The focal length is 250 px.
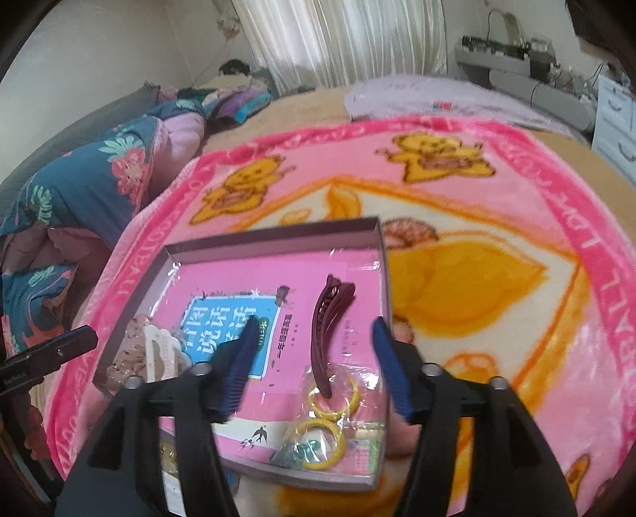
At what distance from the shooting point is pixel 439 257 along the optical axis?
22.4 cm

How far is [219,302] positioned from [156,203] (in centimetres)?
42.3

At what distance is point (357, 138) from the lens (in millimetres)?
474

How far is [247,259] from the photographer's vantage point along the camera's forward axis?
0.293 metres

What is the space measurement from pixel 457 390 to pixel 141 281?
352 millimetres

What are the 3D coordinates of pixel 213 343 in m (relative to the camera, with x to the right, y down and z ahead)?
(-0.100, 0.081, 0.216)

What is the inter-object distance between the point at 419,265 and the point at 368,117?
491 mm

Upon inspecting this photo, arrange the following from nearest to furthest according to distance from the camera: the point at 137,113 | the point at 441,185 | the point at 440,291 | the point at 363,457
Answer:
the point at 363,457 < the point at 440,291 < the point at 441,185 < the point at 137,113

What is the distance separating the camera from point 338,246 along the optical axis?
260 millimetres

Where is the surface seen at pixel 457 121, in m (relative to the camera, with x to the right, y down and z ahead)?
(0.347, -0.343, 0.449)

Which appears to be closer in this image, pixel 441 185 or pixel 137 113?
pixel 441 185

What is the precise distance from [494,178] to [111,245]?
0.744m

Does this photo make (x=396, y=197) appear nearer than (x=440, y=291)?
No

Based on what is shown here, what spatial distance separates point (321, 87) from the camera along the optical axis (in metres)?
2.025

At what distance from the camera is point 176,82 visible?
1651 millimetres

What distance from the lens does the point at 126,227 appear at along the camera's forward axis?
43.2 cm

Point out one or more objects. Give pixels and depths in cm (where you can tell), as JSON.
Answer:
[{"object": "floral quilt", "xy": [80, 187]}, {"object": "pink blanket", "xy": [497, 278], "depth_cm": 18.4}, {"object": "shallow grey box", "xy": [274, 235], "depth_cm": 27.0}, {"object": "maroon hair clip", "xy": [326, 322], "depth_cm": 18.7}]

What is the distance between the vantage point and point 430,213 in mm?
270
